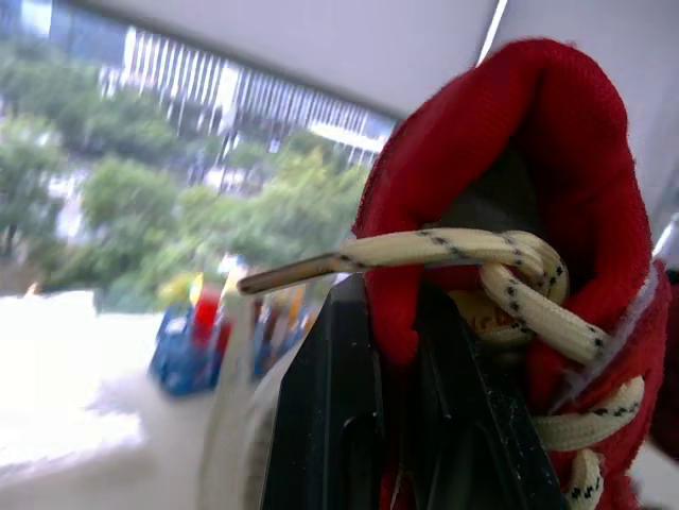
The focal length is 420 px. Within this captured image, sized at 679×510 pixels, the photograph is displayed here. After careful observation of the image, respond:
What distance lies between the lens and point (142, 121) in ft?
2.301

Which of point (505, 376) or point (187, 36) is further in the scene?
point (187, 36)

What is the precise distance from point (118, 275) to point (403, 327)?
2.563 ft

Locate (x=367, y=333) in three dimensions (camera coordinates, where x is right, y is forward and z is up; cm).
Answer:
(0.4, 6.6, -1.3)

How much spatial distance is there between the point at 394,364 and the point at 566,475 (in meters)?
0.035

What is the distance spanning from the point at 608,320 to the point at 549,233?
2.1cm

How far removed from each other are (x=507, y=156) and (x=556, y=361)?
0.040m

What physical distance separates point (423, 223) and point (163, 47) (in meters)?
0.761

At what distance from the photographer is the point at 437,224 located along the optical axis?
83 millimetres

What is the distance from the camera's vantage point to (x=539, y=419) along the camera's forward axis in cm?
7.1

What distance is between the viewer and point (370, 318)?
0.070m

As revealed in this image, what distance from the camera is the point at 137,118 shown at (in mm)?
697

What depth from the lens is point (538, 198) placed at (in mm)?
84

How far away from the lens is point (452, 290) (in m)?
0.082

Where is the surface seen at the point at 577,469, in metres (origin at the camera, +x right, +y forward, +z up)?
(0.039, 0.068, -0.036)

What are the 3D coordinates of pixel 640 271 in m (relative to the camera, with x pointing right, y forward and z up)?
(0.049, 0.069, -0.003)

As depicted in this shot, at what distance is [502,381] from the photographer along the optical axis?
0.062 meters

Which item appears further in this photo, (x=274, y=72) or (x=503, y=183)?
(x=274, y=72)

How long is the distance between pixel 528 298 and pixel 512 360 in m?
0.013

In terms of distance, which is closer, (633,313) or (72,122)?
(633,313)

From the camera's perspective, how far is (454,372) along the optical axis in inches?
2.42
